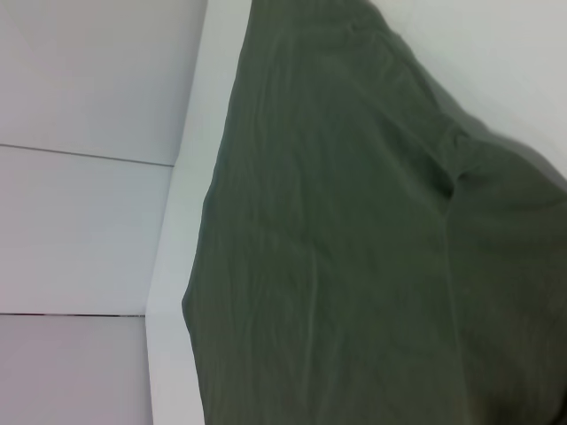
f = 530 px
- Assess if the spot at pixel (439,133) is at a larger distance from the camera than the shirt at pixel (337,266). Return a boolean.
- false
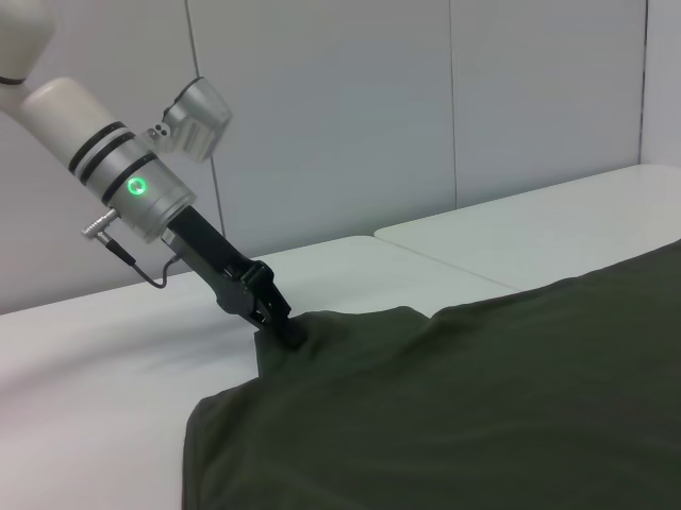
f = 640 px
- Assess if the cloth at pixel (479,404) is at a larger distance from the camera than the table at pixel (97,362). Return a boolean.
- false
